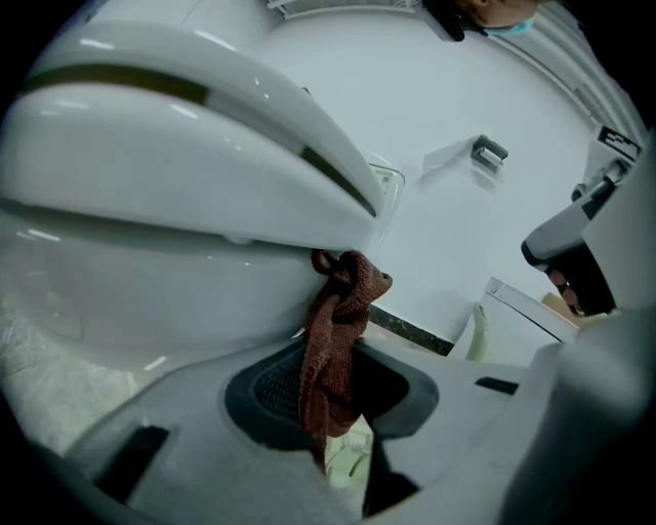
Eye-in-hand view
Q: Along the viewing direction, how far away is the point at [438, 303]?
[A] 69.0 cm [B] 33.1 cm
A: A
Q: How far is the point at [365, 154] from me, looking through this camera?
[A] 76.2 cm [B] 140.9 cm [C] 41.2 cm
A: C
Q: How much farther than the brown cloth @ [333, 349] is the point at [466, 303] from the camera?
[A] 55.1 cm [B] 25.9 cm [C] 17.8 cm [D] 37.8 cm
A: A
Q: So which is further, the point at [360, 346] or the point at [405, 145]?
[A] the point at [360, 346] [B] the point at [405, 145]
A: B
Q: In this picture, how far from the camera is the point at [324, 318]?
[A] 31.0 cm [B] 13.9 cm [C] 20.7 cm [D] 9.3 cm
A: D
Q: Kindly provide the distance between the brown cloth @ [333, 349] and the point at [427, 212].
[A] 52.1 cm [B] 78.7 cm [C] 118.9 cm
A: B
